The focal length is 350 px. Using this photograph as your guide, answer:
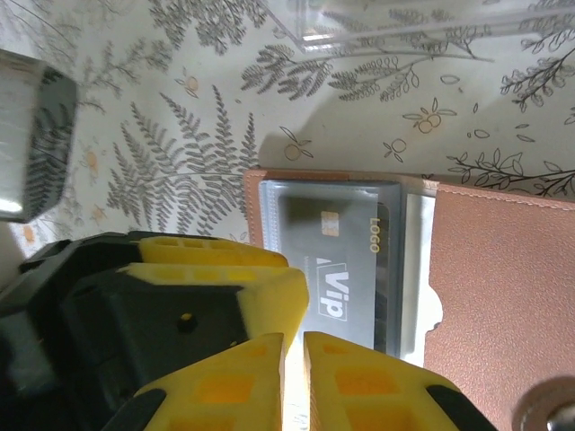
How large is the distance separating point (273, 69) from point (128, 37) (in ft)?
0.359

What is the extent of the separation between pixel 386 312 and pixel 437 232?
0.043 metres

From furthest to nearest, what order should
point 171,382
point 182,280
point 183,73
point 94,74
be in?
point 94,74, point 183,73, point 182,280, point 171,382

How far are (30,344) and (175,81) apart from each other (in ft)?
0.525

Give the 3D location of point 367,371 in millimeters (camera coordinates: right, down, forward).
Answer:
(16, 32, 70)

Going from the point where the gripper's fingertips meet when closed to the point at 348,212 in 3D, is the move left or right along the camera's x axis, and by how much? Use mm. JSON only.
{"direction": "right", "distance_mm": 24}

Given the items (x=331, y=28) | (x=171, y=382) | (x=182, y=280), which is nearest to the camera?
(x=171, y=382)

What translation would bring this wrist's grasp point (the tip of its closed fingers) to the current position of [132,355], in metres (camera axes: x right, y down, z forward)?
(-0.044, 0.002, 0.000)

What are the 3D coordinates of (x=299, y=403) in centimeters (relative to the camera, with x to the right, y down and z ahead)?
(0.6, 11.9, 21.9)

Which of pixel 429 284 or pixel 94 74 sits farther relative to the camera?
pixel 94 74

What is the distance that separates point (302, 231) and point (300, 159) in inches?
1.41

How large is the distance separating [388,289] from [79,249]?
0.124 meters

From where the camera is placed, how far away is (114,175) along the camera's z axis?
0.258 m

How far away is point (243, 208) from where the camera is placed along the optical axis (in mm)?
201

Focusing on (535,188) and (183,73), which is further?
(183,73)

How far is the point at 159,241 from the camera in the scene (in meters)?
0.147

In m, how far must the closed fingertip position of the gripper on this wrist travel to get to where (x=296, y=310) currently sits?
0.034

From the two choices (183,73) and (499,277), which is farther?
(183,73)

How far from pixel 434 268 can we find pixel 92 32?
251 millimetres

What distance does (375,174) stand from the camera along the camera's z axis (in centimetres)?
15.4

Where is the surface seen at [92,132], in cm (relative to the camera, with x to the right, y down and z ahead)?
(-14.6, -6.1, 25.8)

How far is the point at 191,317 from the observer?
0.322 feet

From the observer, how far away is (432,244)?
13.9 cm

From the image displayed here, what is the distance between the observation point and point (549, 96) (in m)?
0.117

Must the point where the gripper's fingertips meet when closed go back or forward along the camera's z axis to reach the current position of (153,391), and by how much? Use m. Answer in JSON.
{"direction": "back", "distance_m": 0.031}

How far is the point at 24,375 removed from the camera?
86mm

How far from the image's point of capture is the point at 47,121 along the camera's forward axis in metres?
0.090
